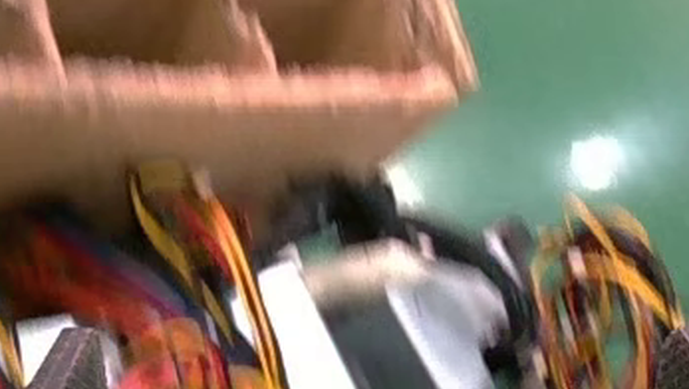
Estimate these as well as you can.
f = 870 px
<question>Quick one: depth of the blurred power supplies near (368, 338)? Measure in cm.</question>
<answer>38.4 centimetres</answer>
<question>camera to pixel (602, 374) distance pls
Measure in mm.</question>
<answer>390 millimetres</answer>
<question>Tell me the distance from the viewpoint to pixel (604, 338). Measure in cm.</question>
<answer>39.5 centimetres</answer>
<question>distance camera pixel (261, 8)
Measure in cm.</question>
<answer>45.0 centimetres</answer>
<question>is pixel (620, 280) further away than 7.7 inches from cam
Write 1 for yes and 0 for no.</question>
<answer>1</answer>
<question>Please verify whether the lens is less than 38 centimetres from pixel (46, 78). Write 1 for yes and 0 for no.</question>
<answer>1</answer>
